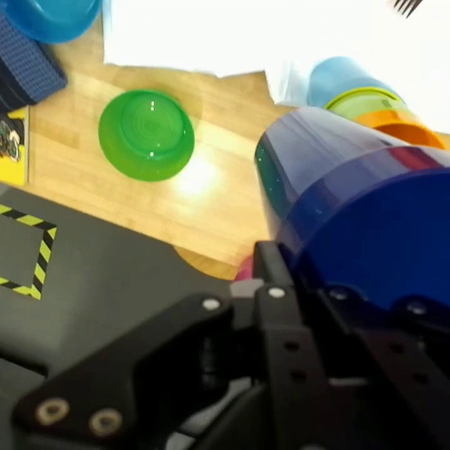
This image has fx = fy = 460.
- Which has more distance from the camera: the dark blue cup seen at (426, 244) or the green bowl seen at (147, 135)? Return JSON.
- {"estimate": "green bowl"}
- How much is the width of the green bowl seen at (147, 135)? Answer in cm. Return JSON.
- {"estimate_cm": 11.9}
